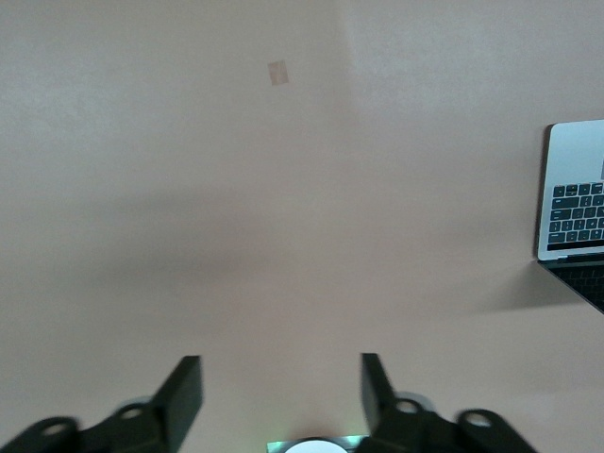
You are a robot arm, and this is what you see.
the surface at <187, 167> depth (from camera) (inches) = 20.7
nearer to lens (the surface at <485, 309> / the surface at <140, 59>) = surface at <140, 59>
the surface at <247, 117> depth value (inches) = 19.9
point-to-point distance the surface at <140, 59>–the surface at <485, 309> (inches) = 25.3
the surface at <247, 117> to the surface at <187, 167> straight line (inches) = 4.5
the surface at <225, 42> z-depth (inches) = 18.8
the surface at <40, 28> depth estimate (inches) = 18.4
